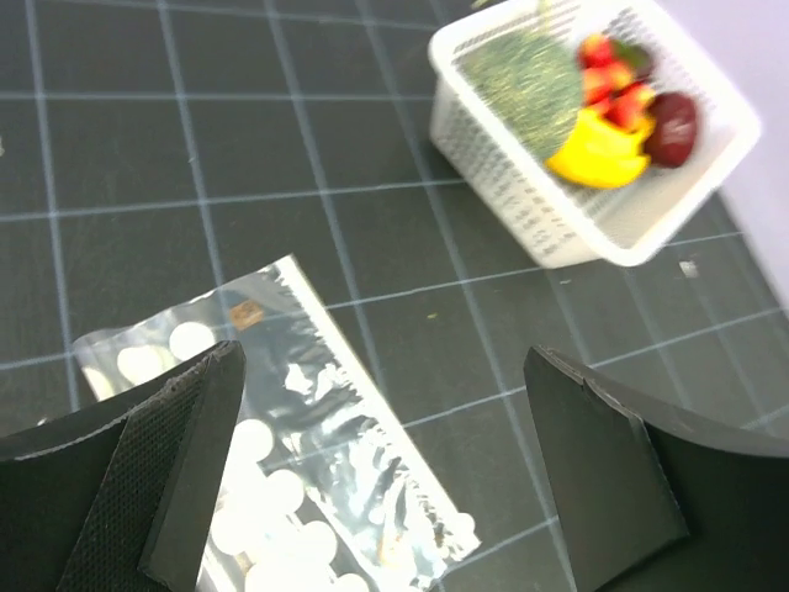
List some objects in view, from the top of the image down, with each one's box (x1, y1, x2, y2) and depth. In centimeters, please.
1. white plastic basket: [429, 0, 761, 268], 41.7 cm
2. green avocado: [459, 31, 583, 162], 39.2 cm
3. red strawberry: [579, 33, 615, 68], 49.2 cm
4. red strawberry: [583, 68, 611, 105], 48.2 cm
5. dark red fruit: [644, 92, 699, 168], 53.7 cm
6. yellow toy banana: [546, 109, 653, 189], 48.5 cm
7. clear plastic bag: [75, 258, 480, 592], 34.1 cm

